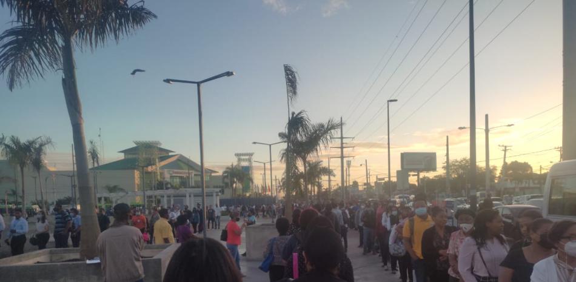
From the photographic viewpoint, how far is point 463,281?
5.18m

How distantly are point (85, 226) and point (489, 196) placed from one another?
56.9 feet

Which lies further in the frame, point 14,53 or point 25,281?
point 14,53

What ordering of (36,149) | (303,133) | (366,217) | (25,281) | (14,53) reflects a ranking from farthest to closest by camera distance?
(36,149) > (303,133) > (366,217) > (14,53) > (25,281)

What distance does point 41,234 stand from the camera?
15773 mm

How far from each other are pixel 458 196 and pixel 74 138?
65471 mm

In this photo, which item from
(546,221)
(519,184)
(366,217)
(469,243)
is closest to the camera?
(546,221)

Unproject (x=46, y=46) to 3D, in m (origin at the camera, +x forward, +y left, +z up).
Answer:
(9.87, 5.14, 2.02)

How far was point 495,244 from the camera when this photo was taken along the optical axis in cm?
502

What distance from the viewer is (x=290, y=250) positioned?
570 cm

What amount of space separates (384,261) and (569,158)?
18.0 feet

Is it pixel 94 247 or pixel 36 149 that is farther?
pixel 36 149

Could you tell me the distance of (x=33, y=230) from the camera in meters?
27.7

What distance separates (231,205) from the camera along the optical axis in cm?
7288

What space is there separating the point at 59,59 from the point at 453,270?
354 inches

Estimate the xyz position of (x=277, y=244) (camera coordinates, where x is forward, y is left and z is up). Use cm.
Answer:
(634, 14, -141)

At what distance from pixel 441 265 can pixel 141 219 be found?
37.4 ft

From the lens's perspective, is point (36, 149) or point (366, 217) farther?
point (36, 149)

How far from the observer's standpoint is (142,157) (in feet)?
170

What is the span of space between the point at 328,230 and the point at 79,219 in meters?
16.7

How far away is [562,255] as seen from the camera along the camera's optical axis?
3.43 meters

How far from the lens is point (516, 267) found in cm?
415

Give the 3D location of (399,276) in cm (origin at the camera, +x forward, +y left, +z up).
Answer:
(1134, -274, -331)
